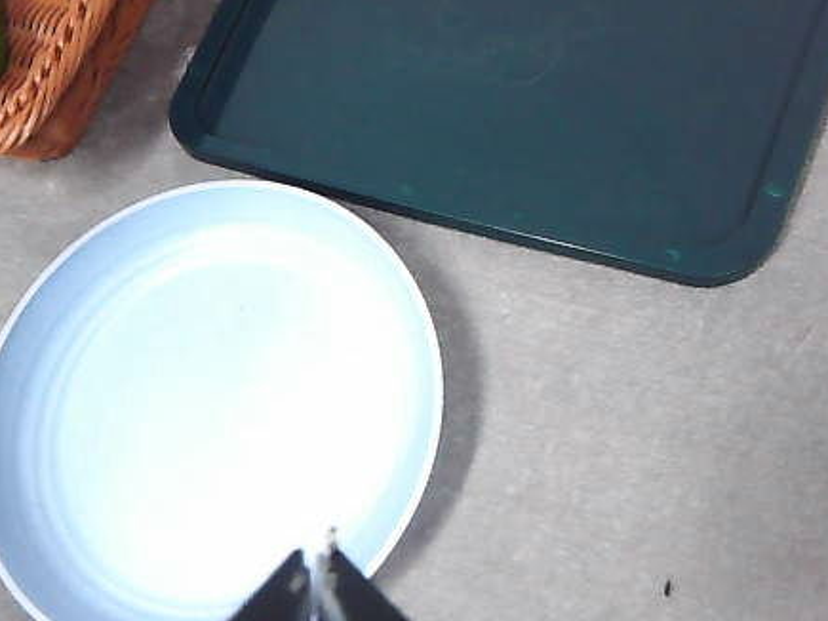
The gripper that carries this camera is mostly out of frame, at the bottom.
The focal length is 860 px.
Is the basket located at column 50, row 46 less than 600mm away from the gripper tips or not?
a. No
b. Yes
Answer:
b
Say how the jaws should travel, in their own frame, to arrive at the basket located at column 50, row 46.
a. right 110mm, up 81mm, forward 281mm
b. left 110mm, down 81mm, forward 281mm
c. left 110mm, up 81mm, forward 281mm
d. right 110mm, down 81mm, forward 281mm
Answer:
c
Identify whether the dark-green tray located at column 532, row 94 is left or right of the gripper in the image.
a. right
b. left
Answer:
a
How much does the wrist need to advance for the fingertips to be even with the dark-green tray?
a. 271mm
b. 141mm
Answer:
a
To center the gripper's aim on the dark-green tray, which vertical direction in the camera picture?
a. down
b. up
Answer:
b
